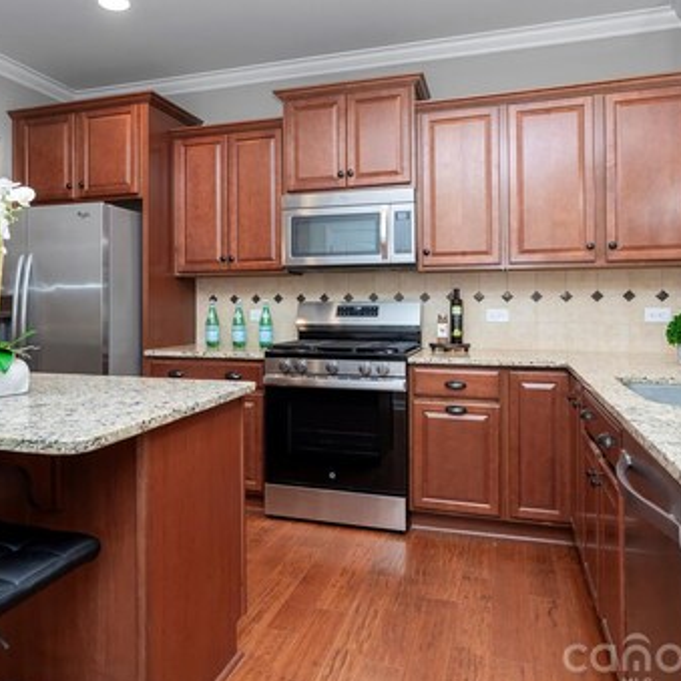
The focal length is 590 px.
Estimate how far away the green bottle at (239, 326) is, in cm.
380.1
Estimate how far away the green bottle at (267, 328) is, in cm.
379.9
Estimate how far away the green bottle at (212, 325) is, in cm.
397.7
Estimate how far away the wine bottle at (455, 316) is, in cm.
338.5
